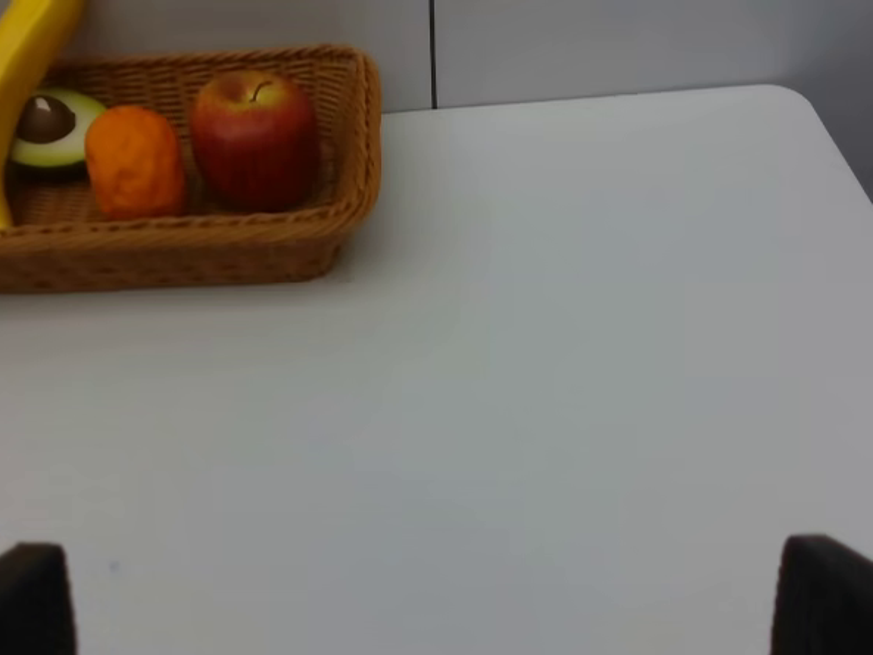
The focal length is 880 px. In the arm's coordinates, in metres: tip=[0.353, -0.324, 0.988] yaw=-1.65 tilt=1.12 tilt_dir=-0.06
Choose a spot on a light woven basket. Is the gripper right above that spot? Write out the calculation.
Light woven basket: at (59, 249)
Where the gripper would land: below the picture
Offset right in the picture ≈ -0.198 m
Offset up in the picture ≈ 0.317 m
Picture right, in the arm's axes = (cos(yaw), sin(yaw)) = (cos(-1.65), sin(-1.65)) = (-0.079, -0.997)
Picture up, in the arm's axes = (-sin(yaw), cos(yaw)) = (0.997, -0.079)
Move = offset right * picture right + offset up * picture up = -0.198 * (-0.079, -0.997) + 0.317 * (0.997, -0.079) = (0.332, 0.172) m
Goal = tip + move = (0.353, -0.324) + (0.332, 0.172) = (0.685, -0.152) m
Distance to move = sqrt(0.332^2 + 0.172^2) = 0.374 m
Lined up (within 0.02 m)? 0.374 >= 0.02, so no
